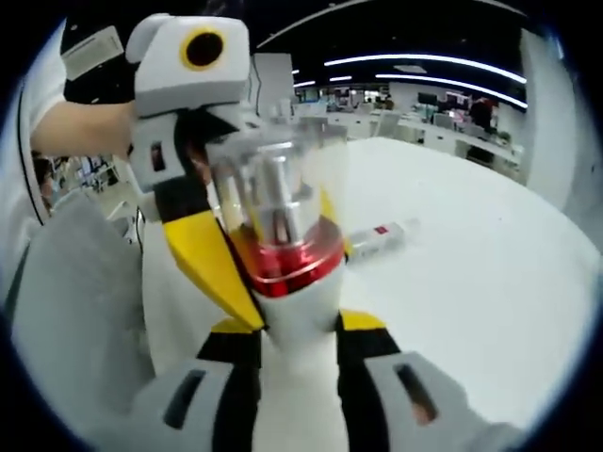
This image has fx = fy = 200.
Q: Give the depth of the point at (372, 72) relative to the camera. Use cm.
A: 390.0
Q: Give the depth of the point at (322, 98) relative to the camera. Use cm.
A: 463.3
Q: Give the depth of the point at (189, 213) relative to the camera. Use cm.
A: 6.8
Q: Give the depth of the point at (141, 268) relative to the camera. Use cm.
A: 25.2
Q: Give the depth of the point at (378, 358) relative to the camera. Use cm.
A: 6.1
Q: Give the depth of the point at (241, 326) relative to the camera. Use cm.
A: 8.3
